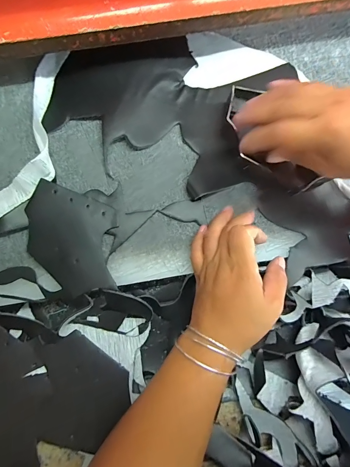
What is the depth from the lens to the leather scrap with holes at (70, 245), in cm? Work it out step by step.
Edge pixels: (69, 188), (69, 296)
Real size across the view ≈ 12.1 cm
Size in pixels = 296 − 188 = 108 px
Focal length ≈ 300 px
Depth = focal length × real size ÷ size in pixels = 300 × 12.1 ÷ 108 = 33.6 cm
